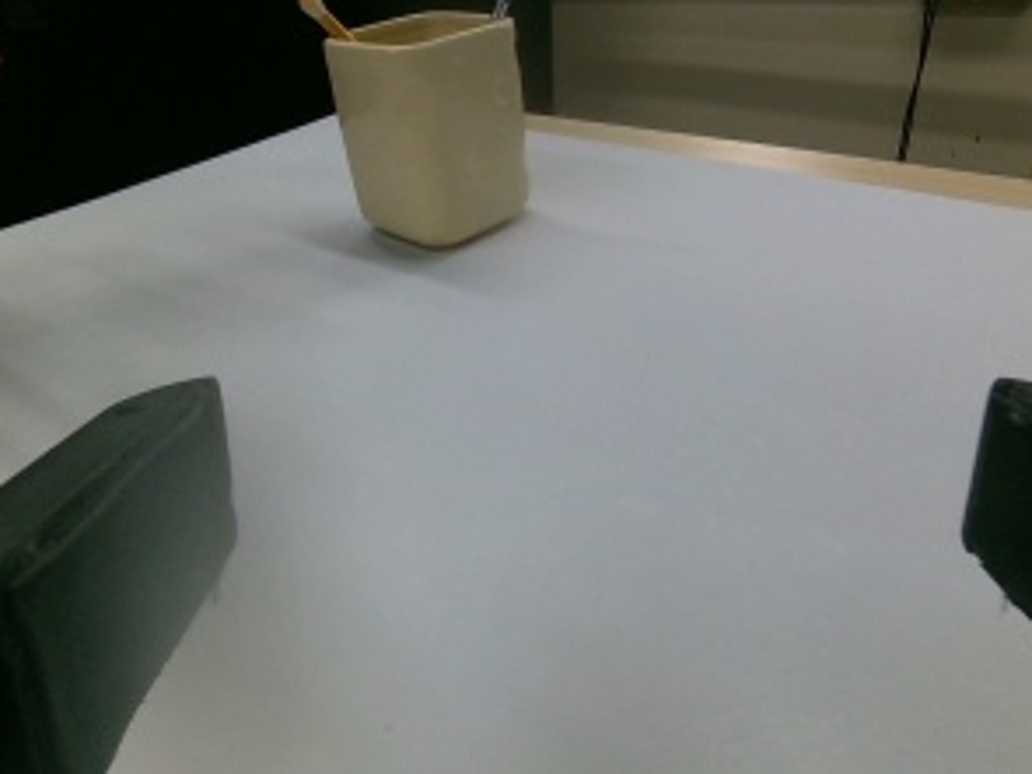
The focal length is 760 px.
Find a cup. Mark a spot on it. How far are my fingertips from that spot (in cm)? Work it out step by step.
Where the fingertips would meet: pixel (586, 410), depth ≈ 11.2 cm
Cup: pixel (428, 85), depth ≈ 37.1 cm
Forward = object depth − fingertip depth = 37.1 − 11.2 = 25.9 cm
Right of the fingertips ≈ -5.6 cm
Down from the fingertips ≈ -14.0 cm
Distance = √(forward² + right² + down²) = √(25.9² + (-5.6)² + (-14.0)²) = 30.0 cm
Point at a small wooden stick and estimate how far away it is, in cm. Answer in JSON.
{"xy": [313, 8], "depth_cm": 39.6}
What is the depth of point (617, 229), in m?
0.422
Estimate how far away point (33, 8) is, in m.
0.331
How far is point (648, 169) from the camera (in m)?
0.498
